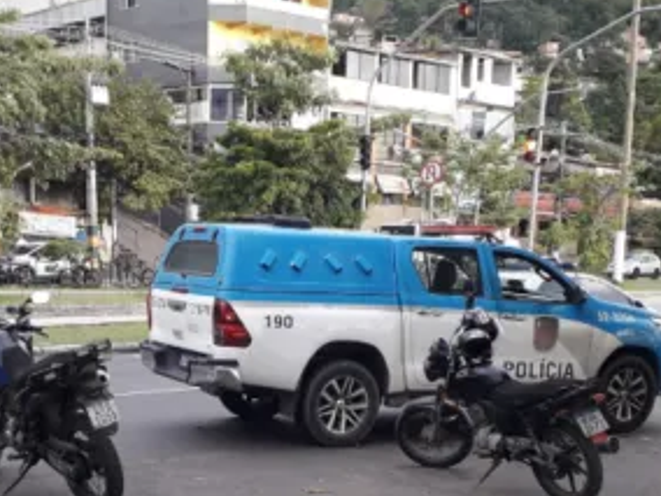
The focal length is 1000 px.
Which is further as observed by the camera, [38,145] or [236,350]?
[38,145]

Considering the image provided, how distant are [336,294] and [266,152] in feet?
72.7

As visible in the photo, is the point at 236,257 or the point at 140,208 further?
the point at 140,208

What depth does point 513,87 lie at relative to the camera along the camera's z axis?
60430 mm

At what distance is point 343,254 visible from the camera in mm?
8944

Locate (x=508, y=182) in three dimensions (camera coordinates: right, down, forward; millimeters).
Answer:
(5814, -2143, 34385)

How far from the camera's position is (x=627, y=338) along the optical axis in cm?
1041

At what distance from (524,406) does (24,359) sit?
3590mm

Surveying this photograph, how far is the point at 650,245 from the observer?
6250 centimetres

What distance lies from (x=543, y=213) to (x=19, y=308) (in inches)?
1903

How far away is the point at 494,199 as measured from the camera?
34787 mm

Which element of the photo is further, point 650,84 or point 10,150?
point 650,84

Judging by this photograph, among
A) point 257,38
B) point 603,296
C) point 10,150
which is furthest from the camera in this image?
point 257,38

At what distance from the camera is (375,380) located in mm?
9145

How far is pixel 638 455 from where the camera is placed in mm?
9549

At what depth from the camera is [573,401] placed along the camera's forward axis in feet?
24.1

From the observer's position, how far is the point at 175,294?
8.90m

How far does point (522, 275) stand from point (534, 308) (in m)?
0.38

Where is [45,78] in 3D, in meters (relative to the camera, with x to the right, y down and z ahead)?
(-8.01, -4.81, 27.52)

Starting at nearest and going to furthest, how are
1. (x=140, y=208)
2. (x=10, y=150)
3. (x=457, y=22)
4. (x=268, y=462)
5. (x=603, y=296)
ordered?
1. (x=268, y=462)
2. (x=603, y=296)
3. (x=457, y=22)
4. (x=10, y=150)
5. (x=140, y=208)

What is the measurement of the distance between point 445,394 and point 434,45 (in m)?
53.1

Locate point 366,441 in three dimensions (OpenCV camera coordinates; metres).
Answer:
(0.32, 1.77, 9.23)

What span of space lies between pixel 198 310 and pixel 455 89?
48.1 m
